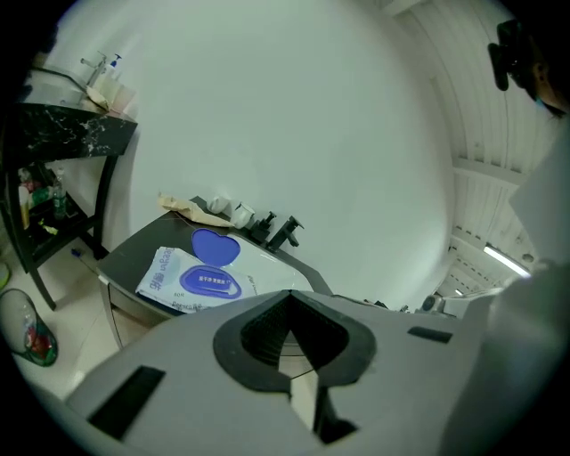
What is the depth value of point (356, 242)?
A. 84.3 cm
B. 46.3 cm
A
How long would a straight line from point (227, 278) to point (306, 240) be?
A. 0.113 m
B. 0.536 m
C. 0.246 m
B
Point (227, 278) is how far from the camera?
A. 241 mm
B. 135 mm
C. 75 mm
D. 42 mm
A
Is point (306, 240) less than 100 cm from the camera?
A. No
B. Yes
B
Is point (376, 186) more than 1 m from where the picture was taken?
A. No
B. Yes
A
